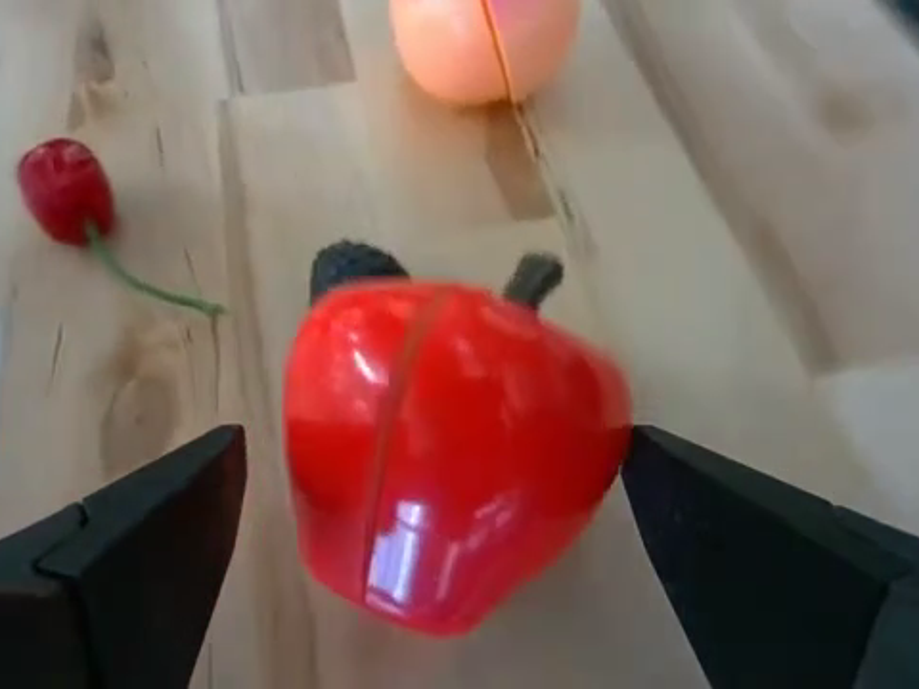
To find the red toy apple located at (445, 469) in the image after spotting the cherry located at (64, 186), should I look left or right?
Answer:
right
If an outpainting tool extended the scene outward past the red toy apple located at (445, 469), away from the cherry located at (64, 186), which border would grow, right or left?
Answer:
right
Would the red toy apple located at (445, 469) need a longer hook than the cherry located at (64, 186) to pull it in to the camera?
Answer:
no
